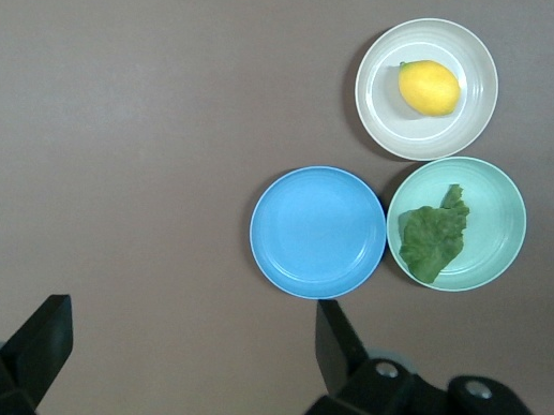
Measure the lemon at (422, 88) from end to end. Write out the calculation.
Physical span: about 7.5 cm
Edge pixels: (400, 88), (459, 88)
Apparent span = 459 - 400 = 59 px
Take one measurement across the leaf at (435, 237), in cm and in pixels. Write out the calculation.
Physical span: about 10.7 cm
Edge pixels: (401, 257), (465, 220)
Apparent span = sqrt((465 - 401)^2 + (257 - 220)^2) = 74 px
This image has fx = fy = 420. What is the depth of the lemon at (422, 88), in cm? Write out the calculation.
Distance from the camera = focal length * physical span / apparent span = 420 * 7.5 / 59 = 53.4 cm
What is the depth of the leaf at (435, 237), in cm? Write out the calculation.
Distance from the camera = focal length * physical span / apparent span = 420 * 10.7 / 74 = 60.7 cm
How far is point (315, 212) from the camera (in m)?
0.620
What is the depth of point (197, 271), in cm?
64.0
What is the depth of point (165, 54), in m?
0.615
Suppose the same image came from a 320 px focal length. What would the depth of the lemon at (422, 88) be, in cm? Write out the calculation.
Distance from the camera = focal length * physical span / apparent span = 320 * 7.5 / 59 = 40.7 cm
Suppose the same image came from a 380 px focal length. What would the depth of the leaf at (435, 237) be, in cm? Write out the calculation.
Distance from the camera = focal length * physical span / apparent span = 380 * 10.7 / 74 = 54.9 cm
